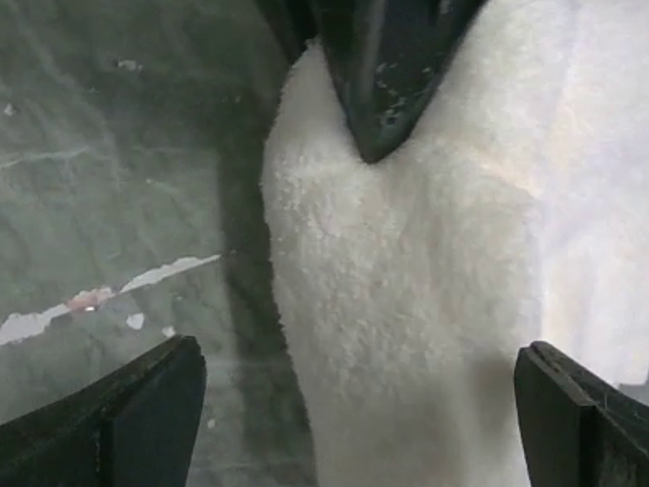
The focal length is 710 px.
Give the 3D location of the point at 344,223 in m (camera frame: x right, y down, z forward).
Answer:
(0.005, -0.005, 0.164)

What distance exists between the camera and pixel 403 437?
0.528 ft

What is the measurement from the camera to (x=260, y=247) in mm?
186

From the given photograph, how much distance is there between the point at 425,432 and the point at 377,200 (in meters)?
0.055

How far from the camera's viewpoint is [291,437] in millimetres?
201

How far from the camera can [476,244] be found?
15.5 centimetres

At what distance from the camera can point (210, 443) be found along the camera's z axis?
18.8 centimetres

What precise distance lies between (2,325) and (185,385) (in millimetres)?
48

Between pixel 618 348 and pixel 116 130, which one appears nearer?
pixel 116 130

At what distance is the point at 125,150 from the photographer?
164mm

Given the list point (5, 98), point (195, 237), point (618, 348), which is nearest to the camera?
point (5, 98)

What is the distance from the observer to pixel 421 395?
6.23 inches

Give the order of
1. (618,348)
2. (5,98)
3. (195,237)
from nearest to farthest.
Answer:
(5,98)
(195,237)
(618,348)

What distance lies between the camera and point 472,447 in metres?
0.156

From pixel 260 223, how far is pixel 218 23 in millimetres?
49

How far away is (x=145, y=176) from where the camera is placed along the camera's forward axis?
0.167 m

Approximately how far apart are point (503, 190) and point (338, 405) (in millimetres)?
63

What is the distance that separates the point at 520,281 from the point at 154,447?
8.3 centimetres

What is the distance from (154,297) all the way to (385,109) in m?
0.071

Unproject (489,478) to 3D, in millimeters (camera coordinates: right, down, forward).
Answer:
(37, 53, 156)

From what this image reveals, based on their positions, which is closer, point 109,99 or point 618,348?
point 109,99

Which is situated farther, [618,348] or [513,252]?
[618,348]

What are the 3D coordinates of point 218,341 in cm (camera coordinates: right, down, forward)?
(-2.7, 2.5, 18.4)
